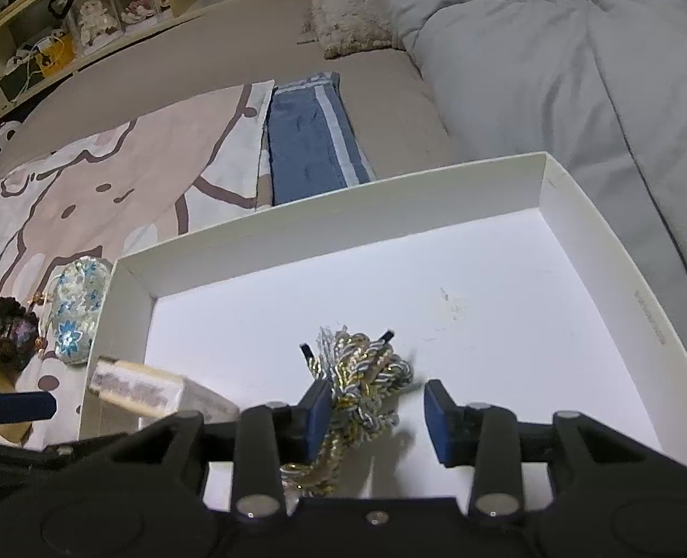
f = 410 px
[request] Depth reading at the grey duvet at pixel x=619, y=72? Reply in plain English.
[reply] I'd estimate 20.9 centimetres.
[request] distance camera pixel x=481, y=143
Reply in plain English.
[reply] It's 31.0 centimetres away.
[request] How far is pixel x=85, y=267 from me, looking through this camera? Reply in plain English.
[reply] About 30.0 centimetres from the camera.
